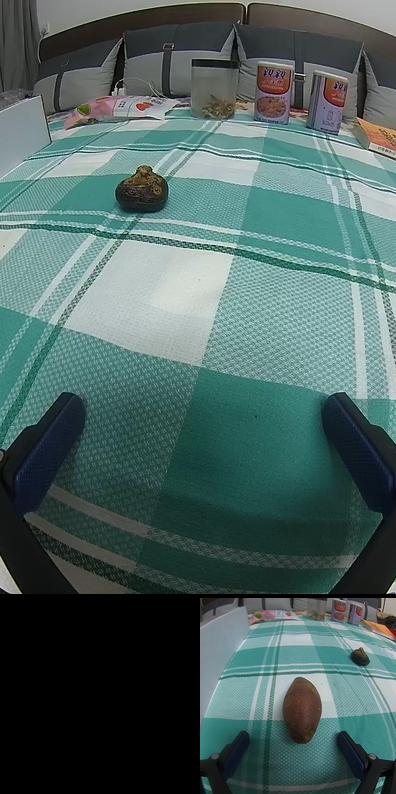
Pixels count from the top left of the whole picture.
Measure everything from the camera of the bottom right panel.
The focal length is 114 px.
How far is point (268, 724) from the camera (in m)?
0.12
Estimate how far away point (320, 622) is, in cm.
36.7
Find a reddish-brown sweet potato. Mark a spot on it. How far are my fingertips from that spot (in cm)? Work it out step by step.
Where the fingertips would meet: at (291, 730), depth ≈ 13.1 cm
Reddish-brown sweet potato: at (302, 710), depth ≈ 9.7 cm
Ahead = object depth − fingertip depth = 9.7 − 13.1 = -3.4 cm
Right of the fingertips ≈ 0.9 cm
Down from the fingertips ≈ -2.7 cm
Straight-line distance = √(ahead² + right² + down²) = √((-3.4)² + 0.9² + (-2.7)²) = 4.4 cm
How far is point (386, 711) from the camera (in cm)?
12.4
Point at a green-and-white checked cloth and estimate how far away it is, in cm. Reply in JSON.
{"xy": [339, 638], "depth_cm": 26.6}
